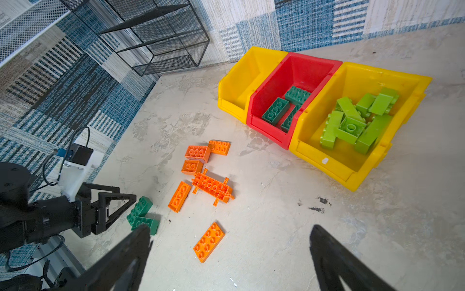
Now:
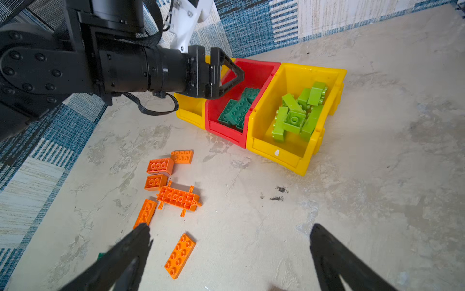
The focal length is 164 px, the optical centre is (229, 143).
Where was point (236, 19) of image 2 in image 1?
[292, 9]
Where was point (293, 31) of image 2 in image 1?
[358, 26]
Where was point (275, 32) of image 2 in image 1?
[335, 26]
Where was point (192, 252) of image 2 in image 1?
[220, 242]
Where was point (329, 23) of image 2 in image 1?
[408, 17]
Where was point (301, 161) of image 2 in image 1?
[355, 175]
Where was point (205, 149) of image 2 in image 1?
[243, 143]
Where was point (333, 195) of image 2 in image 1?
[387, 219]
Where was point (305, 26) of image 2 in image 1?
[375, 20]
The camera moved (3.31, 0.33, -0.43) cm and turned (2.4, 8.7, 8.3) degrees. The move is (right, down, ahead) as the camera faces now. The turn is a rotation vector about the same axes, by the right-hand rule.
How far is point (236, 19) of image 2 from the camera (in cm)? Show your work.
Match in image 1: (292, 9)
Lens distortion: small, but non-square pixels can throw off triangulation
Depth by eye ≈ 47.5 cm
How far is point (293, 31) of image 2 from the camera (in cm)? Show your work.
Match in image 1: (358, 26)
Lens distortion: small, but non-square pixels can throw off triangulation
Depth by eye ≈ 47.8 cm
